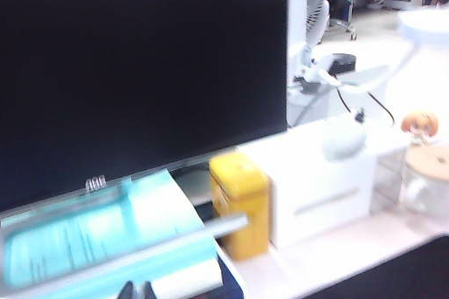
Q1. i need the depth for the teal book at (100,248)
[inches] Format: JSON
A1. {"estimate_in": 19.7}

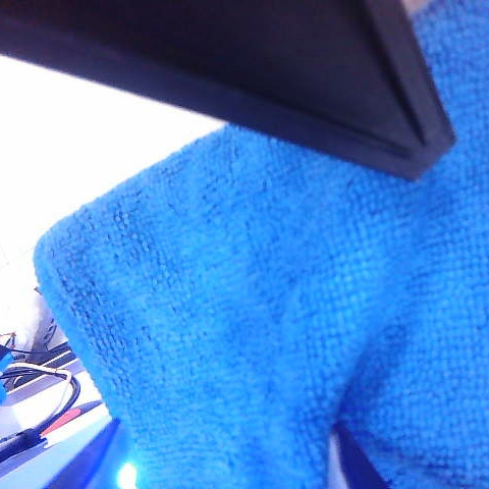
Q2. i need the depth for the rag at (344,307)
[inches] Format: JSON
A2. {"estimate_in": 3.8}

